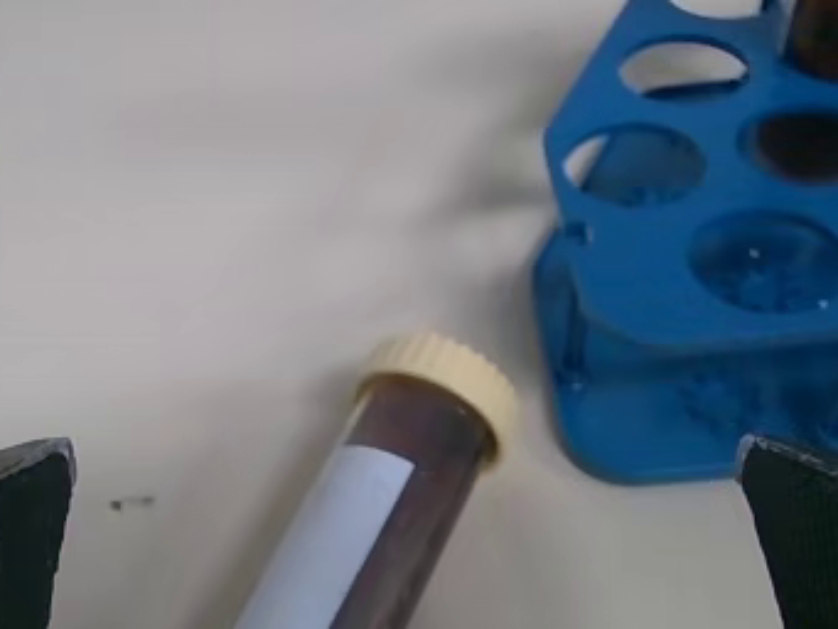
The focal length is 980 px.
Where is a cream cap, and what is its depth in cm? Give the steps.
Location: (448, 377)
Edge pixels: (377, 351), (518, 425)
Size in pixels = √((518 − 377)² + (425 − 351)²) = 159 px
True size ≈ 3.2 cm
Depth = focal length × true size ÷ size in pixels = 980 × 3.2 ÷ 159 = 19.7 cm
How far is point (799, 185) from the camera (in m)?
0.19
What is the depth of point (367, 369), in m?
0.20
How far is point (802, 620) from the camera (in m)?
0.09
